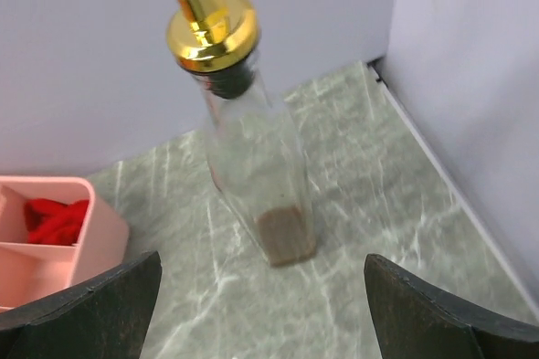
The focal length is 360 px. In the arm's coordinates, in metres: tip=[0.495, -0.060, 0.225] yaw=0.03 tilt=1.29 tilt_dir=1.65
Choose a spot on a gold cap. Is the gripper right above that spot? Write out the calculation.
Gold cap: at (213, 35)
Spot straight below the gripper: (309, 323)
Error right in the picture ≈ -0.006 m
Error up in the picture ≈ 0.069 m
Picture right, in the arm's axes = (cos(yaw), sin(yaw)) = (cos(0.03), sin(0.03)) = (1.000, 0.030)
Picture up, in the arm's axes = (-sin(yaw), cos(yaw)) = (-0.030, 1.000)
Move = error right * picture right + error up * picture up = -0.006 * (1.000, 0.030) + 0.069 * (-0.030, 1.000) = (-0.008, 0.069) m
Goal = tip + move = (0.495, -0.060) + (-0.008, 0.069) = (0.487, 0.009) m
Distance to move = sqrt((-0.008)^2 + 0.069^2) = 0.069 m
Lined up (within 0.02 m)? 0.069 >= 0.02, so no
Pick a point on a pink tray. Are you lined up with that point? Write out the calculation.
Pink tray: at (101, 237)
Spot straight below the gripper: (309, 323)
Error right in the picture ≈ -0.190 m
Error up in the picture ≈ 0.076 m
Picture right, in the arm's axes = (cos(yaw), sin(yaw)) = (cos(0.03), sin(0.03)) = (1.000, 0.030)
Picture up, in the arm's axes = (-sin(yaw), cos(yaw)) = (-0.030, 1.000)
Move = error right * picture right + error up * picture up = -0.190 * (1.000, 0.030) + 0.076 * (-0.030, 1.000) = (-0.192, 0.070) m
Goal = tip + move = (0.495, -0.060) + (-0.192, 0.070) = (0.303, 0.010) m
Distance to move = sqrt((-0.192)^2 + 0.070^2) = 0.204 m
Lined up (within 0.02 m)? 0.204 >= 0.02, so no
